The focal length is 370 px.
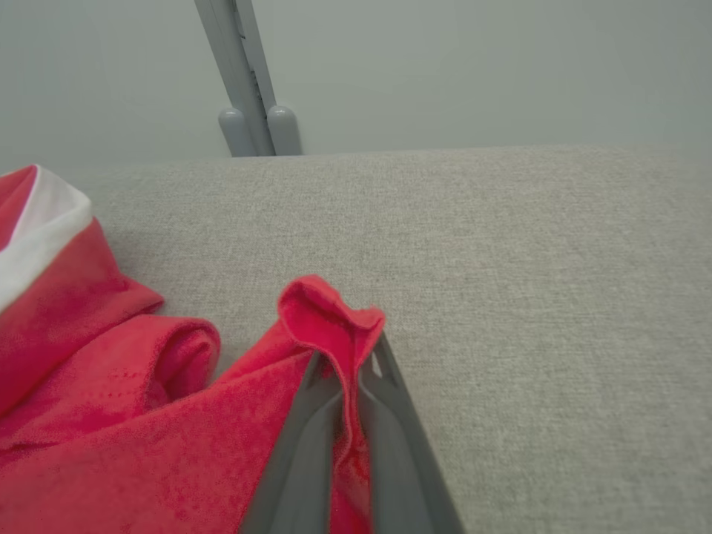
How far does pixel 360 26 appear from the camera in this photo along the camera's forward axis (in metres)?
0.429

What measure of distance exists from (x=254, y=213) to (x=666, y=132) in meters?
0.577

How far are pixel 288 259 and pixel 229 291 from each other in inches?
1.21

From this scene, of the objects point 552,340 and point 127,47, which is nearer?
point 552,340

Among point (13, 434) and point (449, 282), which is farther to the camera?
point (449, 282)

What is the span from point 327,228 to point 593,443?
0.142 m

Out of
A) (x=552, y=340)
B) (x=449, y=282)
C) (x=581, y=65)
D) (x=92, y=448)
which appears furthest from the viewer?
(x=581, y=65)

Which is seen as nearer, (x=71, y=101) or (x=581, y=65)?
(x=581, y=65)

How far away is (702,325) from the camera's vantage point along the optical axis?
144 mm

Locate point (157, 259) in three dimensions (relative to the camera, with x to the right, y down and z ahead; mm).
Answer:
(-99, -4, 179)

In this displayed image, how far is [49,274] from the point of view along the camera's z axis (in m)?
0.107

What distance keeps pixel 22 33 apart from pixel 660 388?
68.9 cm

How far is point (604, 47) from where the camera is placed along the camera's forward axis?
0.431m

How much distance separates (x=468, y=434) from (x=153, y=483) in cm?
9.4

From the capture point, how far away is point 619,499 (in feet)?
0.346

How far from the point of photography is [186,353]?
107 millimetres

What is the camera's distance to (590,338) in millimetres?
142

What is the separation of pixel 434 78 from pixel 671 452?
459 millimetres

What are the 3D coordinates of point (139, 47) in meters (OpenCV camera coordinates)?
(-0.266, -0.270, 0.453)

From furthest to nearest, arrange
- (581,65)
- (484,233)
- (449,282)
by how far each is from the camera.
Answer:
(581,65)
(484,233)
(449,282)

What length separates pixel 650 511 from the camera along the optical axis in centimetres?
10.3

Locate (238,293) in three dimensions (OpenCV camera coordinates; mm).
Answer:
(-53, 12, 162)

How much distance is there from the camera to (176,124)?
0.529 m
